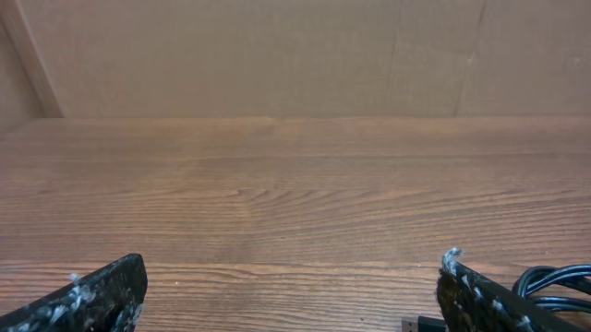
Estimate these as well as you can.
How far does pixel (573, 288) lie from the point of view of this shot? 24.6 centimeters
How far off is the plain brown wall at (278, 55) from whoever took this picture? 55.1 centimeters
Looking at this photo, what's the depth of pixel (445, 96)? 58.7 centimeters
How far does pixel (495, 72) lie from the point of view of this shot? 56.2 centimeters
